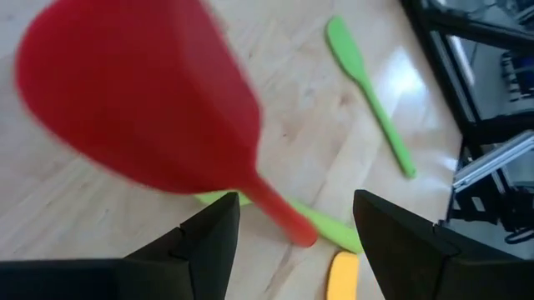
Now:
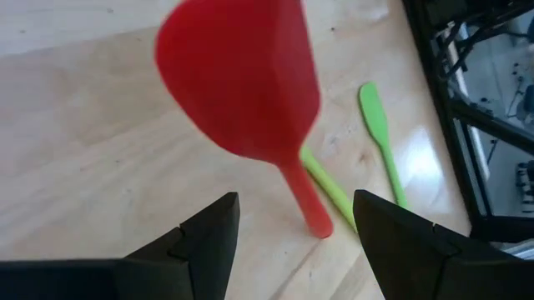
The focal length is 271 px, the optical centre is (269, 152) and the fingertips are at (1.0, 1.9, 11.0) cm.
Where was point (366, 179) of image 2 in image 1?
[350, 122]
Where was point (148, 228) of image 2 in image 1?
[139, 239]
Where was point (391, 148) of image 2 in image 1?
[371, 82]
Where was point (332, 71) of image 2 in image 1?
[292, 15]
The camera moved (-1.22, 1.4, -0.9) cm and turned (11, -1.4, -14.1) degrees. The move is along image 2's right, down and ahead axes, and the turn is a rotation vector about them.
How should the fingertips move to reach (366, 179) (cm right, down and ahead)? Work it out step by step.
Match in image 1: (350, 122)
Lens distortion: small
Corrected for the turn = (350, 122) rotated by (-11, 1.4, 14.1) degrees = (356, 195)
Shift in y = 195 - 179 = 16 px
Pixels from centre = 195 - 152 = 43 px
Depth = (focal length * move down - pixels from centre * move ahead) / shift = (271 * 1.4 - 43 * (-0.9)) / 16 = (379.4 - (-38.7)) / 16 = 418.1 / 16 = 26.1 cm
Right of the camera = (x - centre x) * depth / focal length = (366 - 269) * 26.1 / 271 = 9.3 cm
Down from the camera = (y - centre y) * depth / focal length = (179 - 152) * 26.1 / 271 = 2.6 cm
From the fingertips = (right, down, depth) - fingertips = (9.3, 2.6, 26.1) - (1.0, 1.9, 11.0) = (8.3, 0.7, 15.1) cm
Would the fingertips close on that exact spot? no
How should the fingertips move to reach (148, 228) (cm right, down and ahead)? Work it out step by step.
Match in image 1: (139, 239)
Lens distortion: small
Corrected for the turn = (139, 239) rotated by (-11, 1.4, 14.1) degrees = (113, 262)
Shift in x = 113 - 148 = -35 px
Pixels from centre = 113 - 269 = -156 px
Depth = (focal length * move right - pixels from centre * move ahead) / shift = (271 * (-1.22) - (-156) * (-0.9)) / (-35) = (-330.62 - 140.4) / (-35) = -471.02 / (-35) = 13.5 cm
Right of the camera = (x - centre x) * depth / focal length = (148 - 269) * 13.5 / 271 = -6.0 cm
Down from the camera = (y - centre y) * depth / focal length = (228 - 152) * 13.5 / 271 = 3.8 cm
From the fingertips = (right, down, depth) - fingertips = (-6.0, 3.8, 13.5) - (1.0, 1.9, 11.0) = (-7.0, 1.9, 2.5) cm
Would the fingertips close on that exact spot? no
